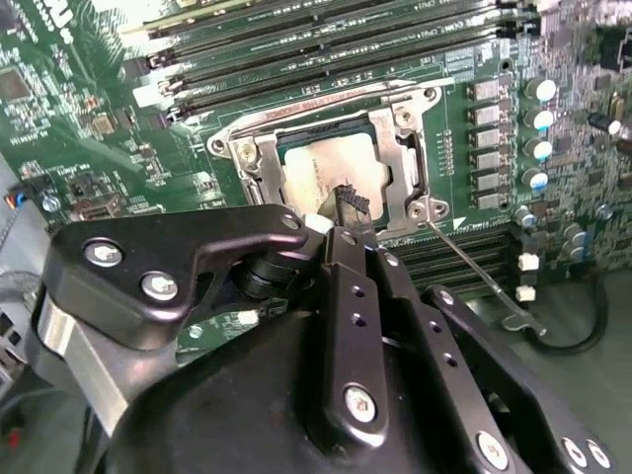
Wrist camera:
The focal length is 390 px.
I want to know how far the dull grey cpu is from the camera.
Approx. 172 millimetres.
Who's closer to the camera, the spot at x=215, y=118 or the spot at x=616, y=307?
The spot at x=215, y=118.
